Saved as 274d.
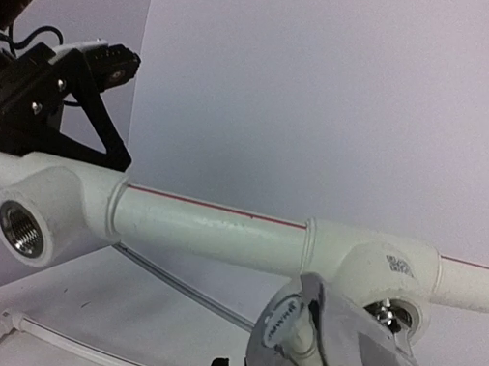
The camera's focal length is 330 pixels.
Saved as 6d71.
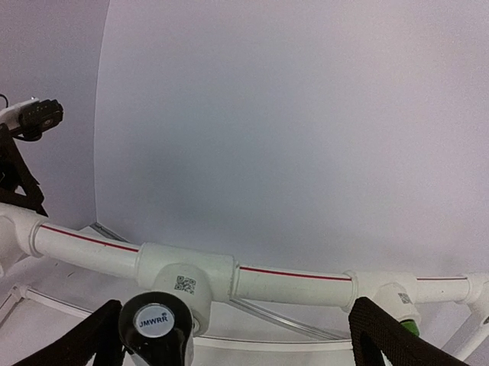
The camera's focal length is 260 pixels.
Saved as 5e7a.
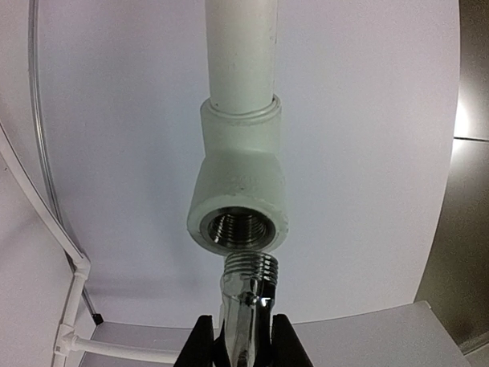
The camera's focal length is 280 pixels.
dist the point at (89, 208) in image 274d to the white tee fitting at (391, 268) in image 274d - 12.7 centimetres.
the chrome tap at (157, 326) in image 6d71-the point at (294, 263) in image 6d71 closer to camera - The chrome tap at (157, 326) in image 6d71.
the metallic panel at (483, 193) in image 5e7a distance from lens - 63.2 centimetres.
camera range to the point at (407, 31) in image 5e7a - 43.5 centimetres.
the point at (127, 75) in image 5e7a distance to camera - 44.4 centimetres.
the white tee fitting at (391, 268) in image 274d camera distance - 11.4 centimetres.
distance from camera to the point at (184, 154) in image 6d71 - 60.0 centimetres.
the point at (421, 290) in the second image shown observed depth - 16.7 centimetres.
